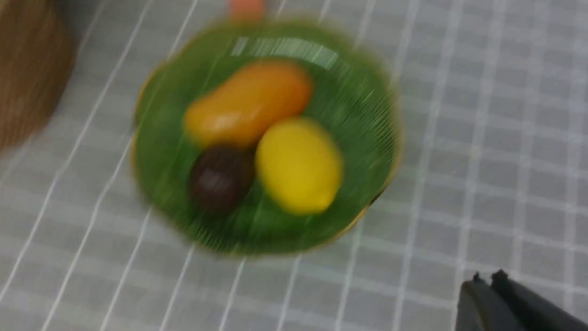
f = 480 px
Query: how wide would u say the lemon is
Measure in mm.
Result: 73
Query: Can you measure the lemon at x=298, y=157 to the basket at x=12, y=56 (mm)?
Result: 261
